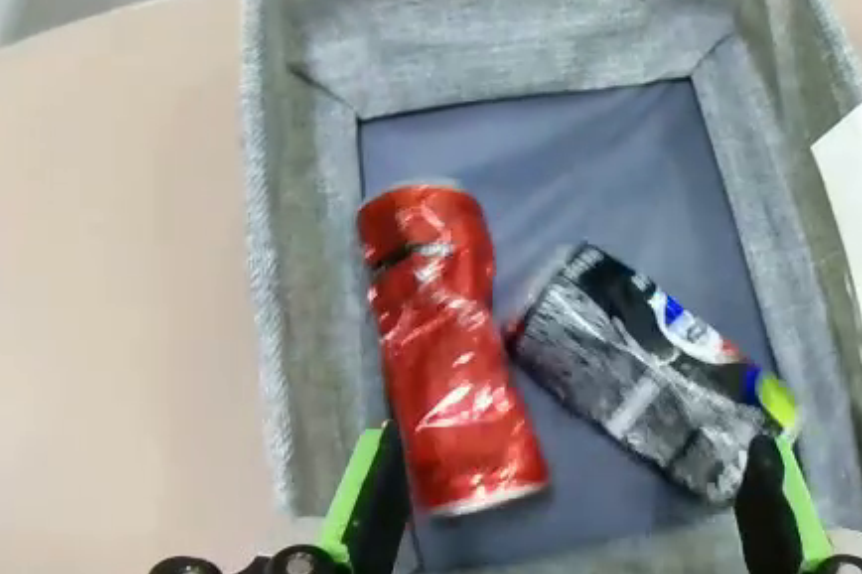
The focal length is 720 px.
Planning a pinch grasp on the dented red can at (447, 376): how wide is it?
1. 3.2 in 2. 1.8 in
2
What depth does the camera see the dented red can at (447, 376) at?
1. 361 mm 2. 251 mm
2
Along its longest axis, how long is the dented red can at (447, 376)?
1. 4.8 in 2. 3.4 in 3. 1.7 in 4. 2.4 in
1
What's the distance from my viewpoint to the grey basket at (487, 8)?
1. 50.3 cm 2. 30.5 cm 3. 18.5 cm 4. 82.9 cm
2
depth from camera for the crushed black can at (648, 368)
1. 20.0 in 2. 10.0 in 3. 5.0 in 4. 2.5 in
2
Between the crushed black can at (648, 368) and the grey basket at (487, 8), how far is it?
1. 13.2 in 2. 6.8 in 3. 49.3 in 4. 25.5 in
2
